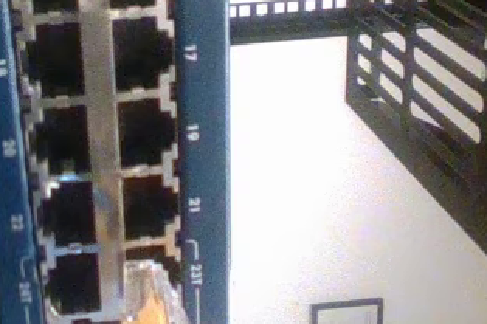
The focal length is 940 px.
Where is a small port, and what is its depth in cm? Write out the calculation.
Pixel: (145, 126)
Opposite edges: (146, 99), (146, 163)
Size in the image = 163 − 99 = 64 px
Real size ≈ 1.1 cm
Depth = focal length × real size / size in the image = 940 × 1.1 / 64 = 16.2 cm
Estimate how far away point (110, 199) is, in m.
0.164
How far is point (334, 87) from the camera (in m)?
2.923
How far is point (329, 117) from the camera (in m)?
2.971
